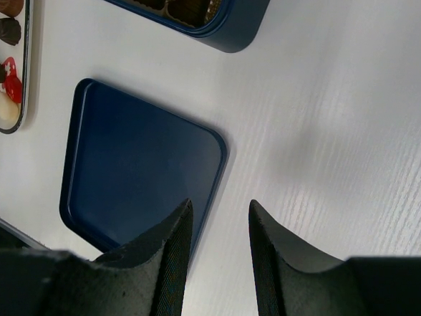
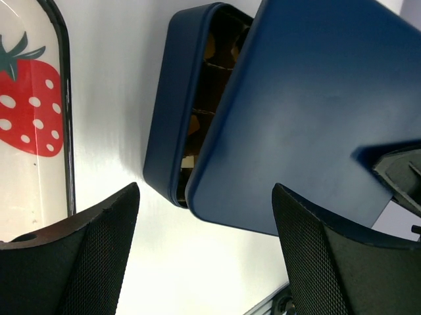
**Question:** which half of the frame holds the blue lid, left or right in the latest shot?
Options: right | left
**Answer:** right

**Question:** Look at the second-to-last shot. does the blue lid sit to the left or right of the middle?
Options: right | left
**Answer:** left

